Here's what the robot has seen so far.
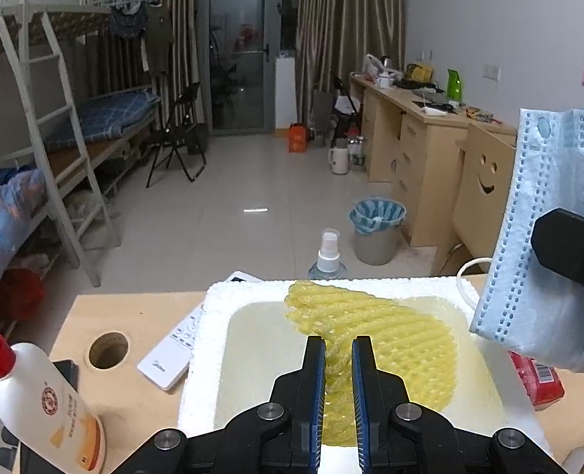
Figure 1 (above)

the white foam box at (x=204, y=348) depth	0.6 ft.
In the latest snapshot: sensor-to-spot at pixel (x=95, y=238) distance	6.3 ft.
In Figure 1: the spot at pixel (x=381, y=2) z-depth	8.8 ft.
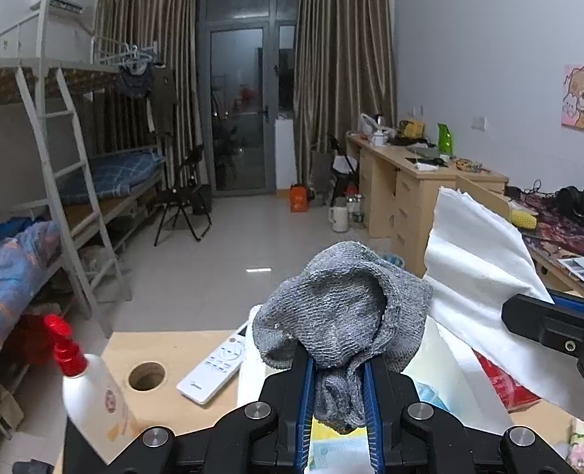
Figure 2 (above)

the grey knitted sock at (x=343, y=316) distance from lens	0.4 ft.
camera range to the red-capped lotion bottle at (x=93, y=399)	0.8 ft.
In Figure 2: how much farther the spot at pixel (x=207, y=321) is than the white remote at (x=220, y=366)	4.4 ft.
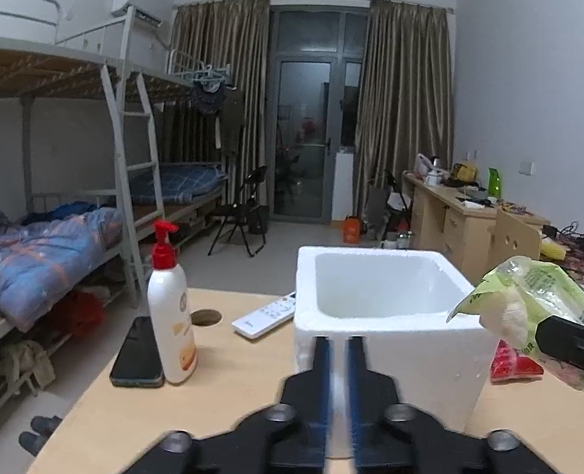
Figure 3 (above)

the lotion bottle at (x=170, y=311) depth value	1.2 ft.
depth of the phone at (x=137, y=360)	1.3 ft.
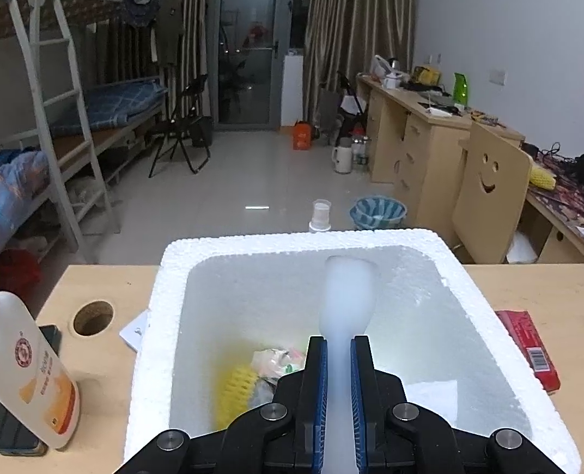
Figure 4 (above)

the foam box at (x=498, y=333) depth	0.5 ft.
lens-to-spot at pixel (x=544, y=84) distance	3.9 ft.
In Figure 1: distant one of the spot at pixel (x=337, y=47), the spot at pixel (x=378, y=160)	The spot at pixel (x=337, y=47).
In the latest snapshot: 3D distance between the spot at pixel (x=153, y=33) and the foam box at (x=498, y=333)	10.8 ft.
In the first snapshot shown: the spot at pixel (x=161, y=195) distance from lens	8.0 ft.
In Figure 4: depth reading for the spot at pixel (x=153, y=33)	8.0 ft.
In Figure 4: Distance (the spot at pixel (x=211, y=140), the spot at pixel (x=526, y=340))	10.9 ft.
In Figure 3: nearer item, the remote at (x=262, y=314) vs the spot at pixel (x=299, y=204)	The remote at (x=262, y=314).
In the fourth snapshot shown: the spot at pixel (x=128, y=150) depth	8.7 ft.
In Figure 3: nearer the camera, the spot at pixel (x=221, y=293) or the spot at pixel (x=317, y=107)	The spot at pixel (x=221, y=293).
